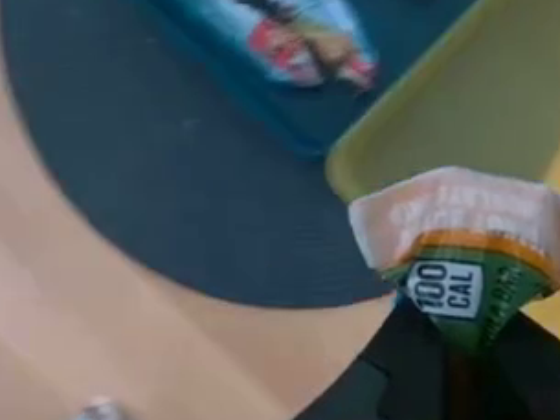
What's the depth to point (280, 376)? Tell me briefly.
The z-distance from the camera to point (280, 376) is 39.7 cm.
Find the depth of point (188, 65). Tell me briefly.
Point (188, 65) appears at a camera distance of 41.1 cm.
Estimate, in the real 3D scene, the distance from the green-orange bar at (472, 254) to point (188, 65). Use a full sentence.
In the real scene, the green-orange bar at (472, 254) and point (188, 65) are separated by 35.3 cm, point to point.
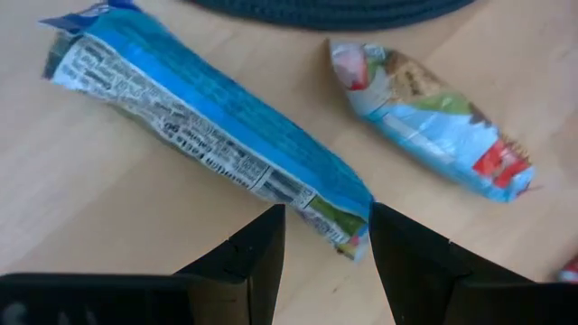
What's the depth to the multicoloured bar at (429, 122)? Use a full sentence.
The z-distance from the camera to the multicoloured bar at (429, 122) is 11.8 cm.
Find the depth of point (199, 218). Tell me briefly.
Point (199, 218) appears at a camera distance of 11.5 cm.
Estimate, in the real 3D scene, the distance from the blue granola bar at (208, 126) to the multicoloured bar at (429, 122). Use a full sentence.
In the real scene, the blue granola bar at (208, 126) and the multicoloured bar at (429, 122) are separated by 8.7 cm, point to point.
